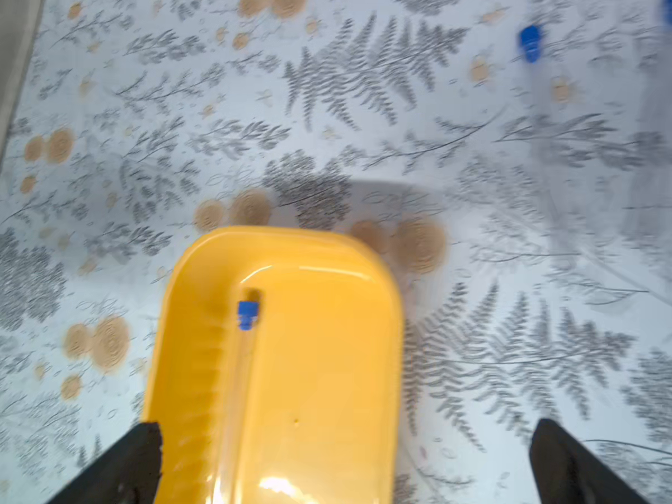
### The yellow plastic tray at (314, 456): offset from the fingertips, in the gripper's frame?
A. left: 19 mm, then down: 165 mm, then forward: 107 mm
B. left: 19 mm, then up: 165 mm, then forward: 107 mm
A

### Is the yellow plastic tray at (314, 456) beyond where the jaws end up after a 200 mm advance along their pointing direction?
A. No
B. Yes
A

